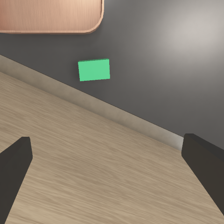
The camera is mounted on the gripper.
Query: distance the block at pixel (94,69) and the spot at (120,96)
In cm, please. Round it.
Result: Roughly 9cm.
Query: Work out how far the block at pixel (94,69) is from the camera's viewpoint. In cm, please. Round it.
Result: Its depth is about 37cm.
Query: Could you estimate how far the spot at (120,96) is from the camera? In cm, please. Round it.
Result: 42cm, roughly.
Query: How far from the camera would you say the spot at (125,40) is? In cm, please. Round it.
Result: The spot at (125,40) sits about 38cm away.
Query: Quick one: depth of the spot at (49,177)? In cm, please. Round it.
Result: Maybe 56cm.
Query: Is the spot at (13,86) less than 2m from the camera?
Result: Yes
